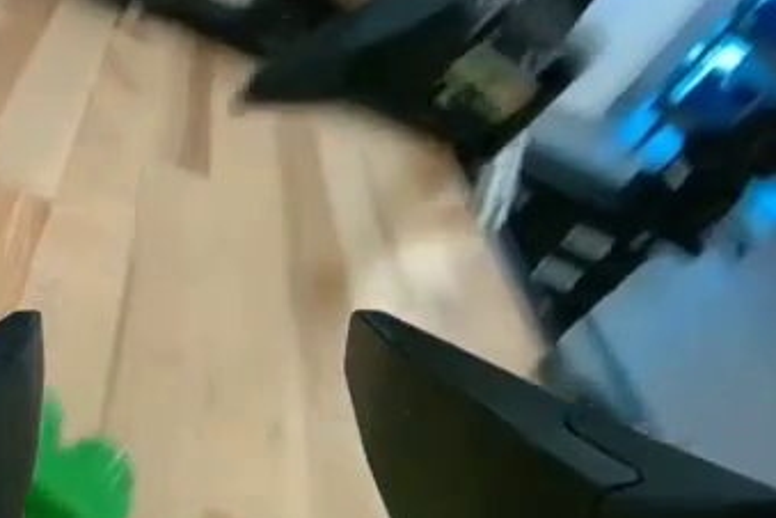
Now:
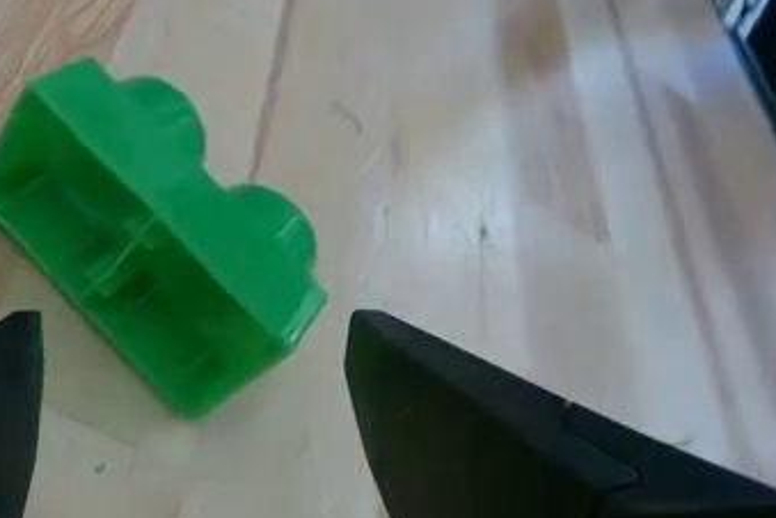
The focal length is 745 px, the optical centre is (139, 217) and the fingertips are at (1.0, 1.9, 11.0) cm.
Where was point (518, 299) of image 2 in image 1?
[304, 483]
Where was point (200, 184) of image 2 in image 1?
[54, 452]
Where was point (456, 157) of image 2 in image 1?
[256, 379]
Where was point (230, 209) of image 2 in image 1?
[76, 460]
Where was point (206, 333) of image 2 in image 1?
out of view
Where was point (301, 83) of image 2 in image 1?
[138, 345]
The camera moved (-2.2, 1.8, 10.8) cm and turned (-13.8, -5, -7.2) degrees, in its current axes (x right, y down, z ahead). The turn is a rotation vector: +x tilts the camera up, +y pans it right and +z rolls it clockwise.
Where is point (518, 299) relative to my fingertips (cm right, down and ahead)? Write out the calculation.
Same point in image 1: (304, 483)
Lens distortion: small
Corrected for the turn = (304, 483) rotated by (13.8, 5, 7.2) degrees = (340, 319)
Disparity in x = 340 - 518 = -178 px
Pixels from centre = 340 - 139 = 201 px
Depth = (focal length · move right - pixels from centre · move ahead) / disparity = (745 · (-2.2) - 201 · 10.8) / (-178) = (-1639 - 2170.8) / (-178) = -3809.8 / (-178) = 21.4 cm
Right of the camera = (x - centre x) · depth / focal length = (518 - 139) · 21.4 / 745 = 10.9 cm
Down from the camera = (y - centre y) · depth / focal length = (299 - 217) · 21.4 / 745 = 2.4 cm
From the fingertips = (right, down, depth) - fingertips = (10.9, 2.4, 21.4) - (1.0, 1.9, 11.0) = (9.9, 0.5, 10.4) cm
Between the fingers? no
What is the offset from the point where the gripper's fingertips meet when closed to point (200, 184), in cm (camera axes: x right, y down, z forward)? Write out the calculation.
Same point in image 1: (54, 452)
Lens distortion: small
Corrected for the turn = (54, 452) rotated by (13.8, 5, 7.2) degrees = (105, 257)
Disparity in x = 105 - 200 = -95 px
Pixels from centre = 105 - 139 = -34 px
Depth = (focal length · move right - pixels from centre · move ahead) / disparity = (745 · (-2.2) - (-34) · 10.8) / (-95) = (-1639 - (-367.2)) / (-95) = -1271.8 / (-95) = 13.4 cm
Right of the camera = (x - centre x) · depth / focal length = (200 - 139) · 13.4 / 745 = 1.1 cm
Down from the camera = (y - centre y) · depth / focal length = (184 - 217) · 13.4 / 745 = -0.6 cm
From the fingertips = (right, down, depth) - fingertips = (1.1, -0.6, 13.4) - (1.0, 1.9, 11.0) = (0.1, -2.5, 2.4) cm
Between the fingers? no
